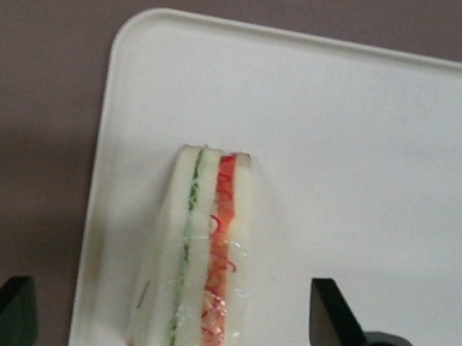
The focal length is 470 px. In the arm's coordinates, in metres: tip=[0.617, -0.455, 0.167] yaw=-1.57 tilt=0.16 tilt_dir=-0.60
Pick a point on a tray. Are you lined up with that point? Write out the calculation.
Tray: pixel (426, 177)
Spot straight below the gripper: (172, 215)
Offset right in the image ~ 0.186 m
Offset up in the image ~ 0.013 m
Image right, in the arm's axes = (cos(yaw), sin(yaw)) = (cos(-1.57), sin(-1.57)) = (0.001, -1.000)
Image up, in the arm's axes = (-sin(yaw), cos(yaw)) = (1.000, 0.001)
Move = offset right * image right + offset up * image up = 0.186 * (0.001, -1.000) + 0.013 * (1.000, 0.001) = (0.013, -0.186) m
Goal = tip + move = (0.617, -0.455) + (0.013, -0.186) = (0.630, -0.641) m
Length of the move = sqrt(0.013**2 + (-0.186)**2) = 0.186 m
Lined up (within 0.02 m)? 0.186 >= 0.02, so no
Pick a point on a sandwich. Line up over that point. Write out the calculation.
Sandwich: pixel (197, 279)
Spot straight below the gripper: (172, 215)
Offset right in the image ~ 0.012 m
Offset up in the image ~ -0.029 m
Image right, in the arm's axes = (cos(yaw), sin(yaw)) = (cos(-1.57), sin(-1.57)) = (0.001, -1.000)
Image up, in the arm's axes = (-sin(yaw), cos(yaw)) = (1.000, 0.001)
Move = offset right * image right + offset up * image up = 0.012 * (0.001, -1.000) + (-0.029) * (1.000, 0.001) = (-0.029, -0.012) m
Goal = tip + move = (0.617, -0.455) + (-0.029, -0.012) = (0.588, -0.467) m
Length of the move = sqrt((-0.029)**2 + (-0.012)**2) = 0.031 m
Lined up already (within 0.02 m)? 0.031 >= 0.02, so no
